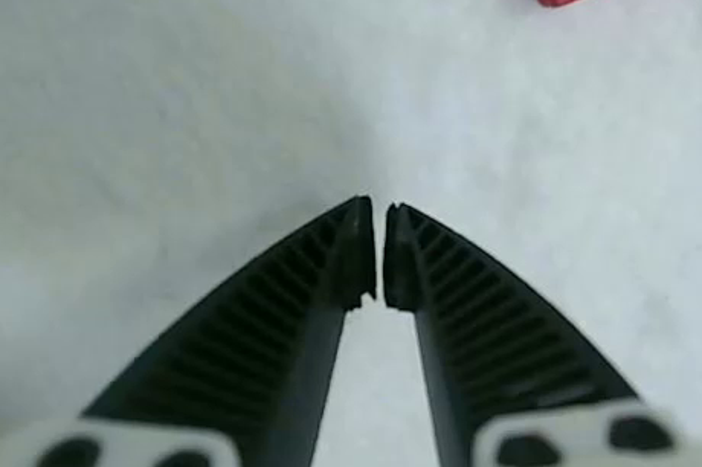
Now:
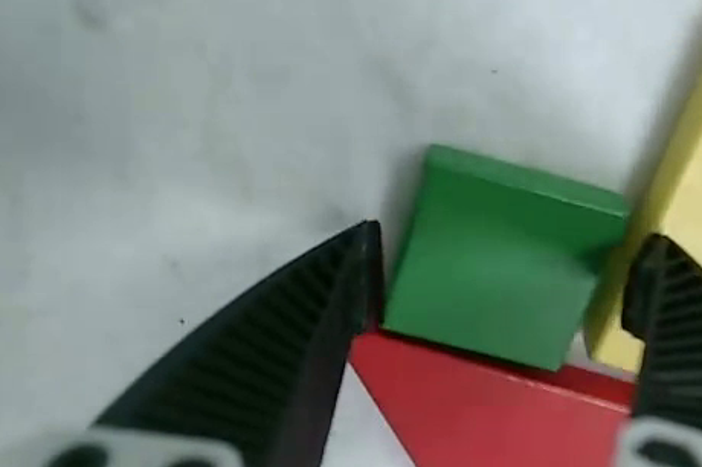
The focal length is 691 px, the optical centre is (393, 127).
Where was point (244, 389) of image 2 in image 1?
on the gripper
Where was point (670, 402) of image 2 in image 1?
on the gripper
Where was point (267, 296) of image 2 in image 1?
on the gripper
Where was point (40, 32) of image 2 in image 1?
out of view
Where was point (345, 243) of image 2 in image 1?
on the gripper
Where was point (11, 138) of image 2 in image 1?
out of view
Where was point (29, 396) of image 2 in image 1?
out of view
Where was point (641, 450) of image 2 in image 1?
on the gripper
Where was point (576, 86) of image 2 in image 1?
out of view
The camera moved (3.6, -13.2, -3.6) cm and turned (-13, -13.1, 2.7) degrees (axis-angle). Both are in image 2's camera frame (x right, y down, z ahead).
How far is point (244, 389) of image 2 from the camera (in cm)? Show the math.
Same point in image 1: it moves with the camera, so can't triangulate
Depth by eye ≈ 8.7 cm
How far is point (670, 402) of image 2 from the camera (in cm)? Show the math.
Same point in image 1: it moves with the camera, so can't triangulate
Depth by eye ≈ 8.2 cm
